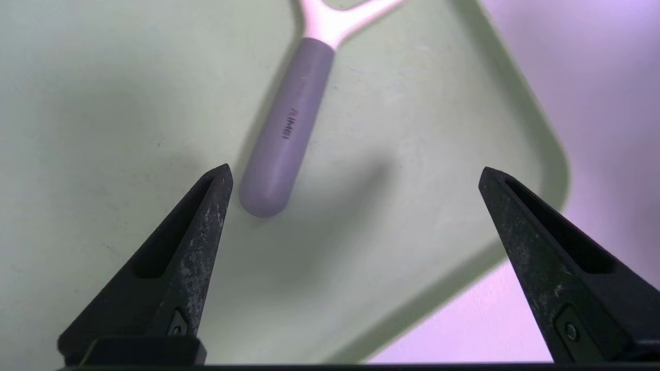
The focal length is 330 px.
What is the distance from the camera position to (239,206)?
17.1cm

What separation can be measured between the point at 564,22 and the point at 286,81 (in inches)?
6.15

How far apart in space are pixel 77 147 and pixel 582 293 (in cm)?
20.6

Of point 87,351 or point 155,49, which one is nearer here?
point 87,351

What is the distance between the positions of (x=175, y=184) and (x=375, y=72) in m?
0.117

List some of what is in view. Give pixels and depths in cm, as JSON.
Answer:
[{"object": "grey-handled peeler", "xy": [288, 123], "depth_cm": 15.3}]

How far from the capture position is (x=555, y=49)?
0.181 meters

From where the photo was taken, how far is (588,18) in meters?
0.181

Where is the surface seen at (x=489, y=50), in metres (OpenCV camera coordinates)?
(0.086, -0.074, 0.177)

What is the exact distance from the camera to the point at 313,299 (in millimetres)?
179

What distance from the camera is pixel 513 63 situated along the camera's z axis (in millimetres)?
176

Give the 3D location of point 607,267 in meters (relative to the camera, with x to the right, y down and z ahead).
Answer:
(0.064, 0.018, 0.076)

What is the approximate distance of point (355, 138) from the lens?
17.4 cm

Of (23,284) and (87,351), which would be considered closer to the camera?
(87,351)

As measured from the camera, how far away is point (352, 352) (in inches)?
7.16

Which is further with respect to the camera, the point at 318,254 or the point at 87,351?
the point at 318,254

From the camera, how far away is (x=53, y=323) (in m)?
0.168

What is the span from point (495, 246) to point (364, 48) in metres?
0.129
